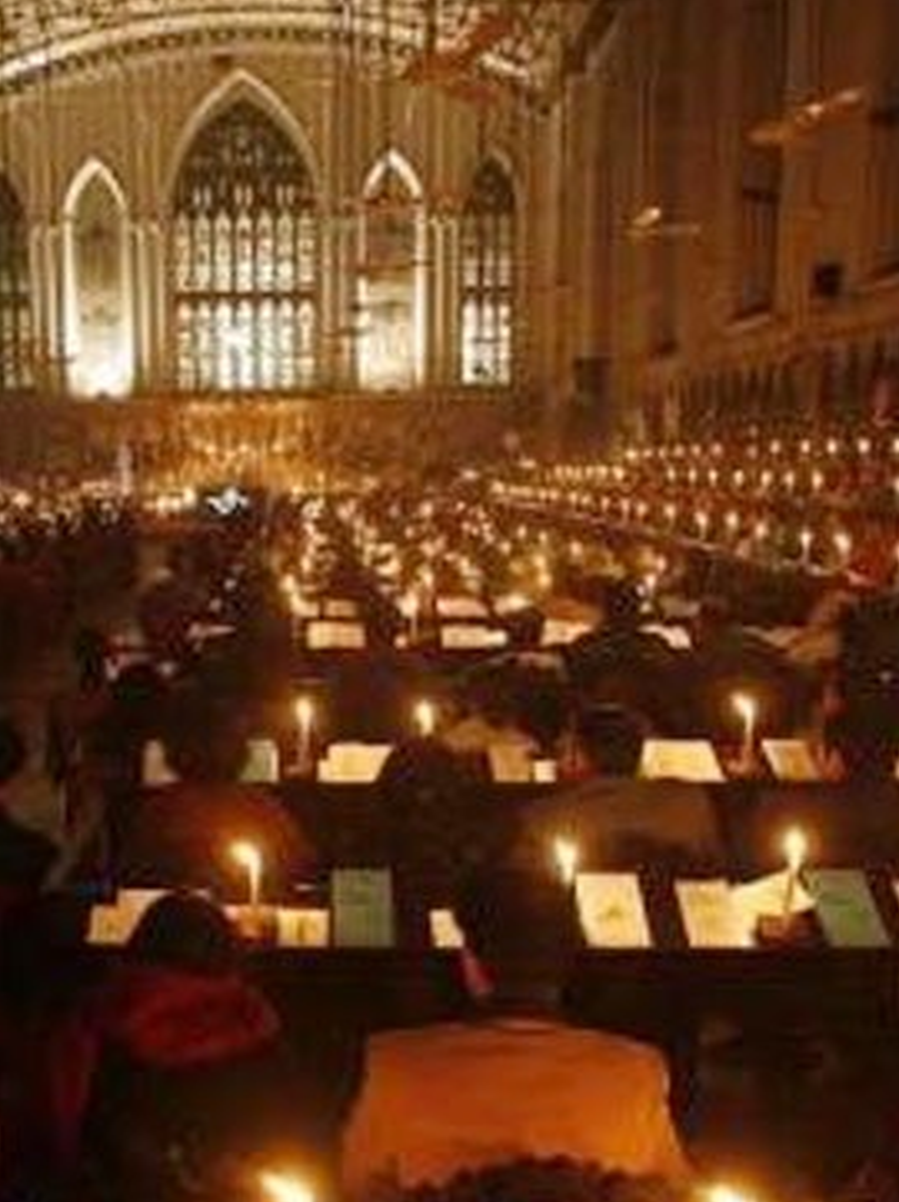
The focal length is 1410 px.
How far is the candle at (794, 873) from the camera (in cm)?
453.9
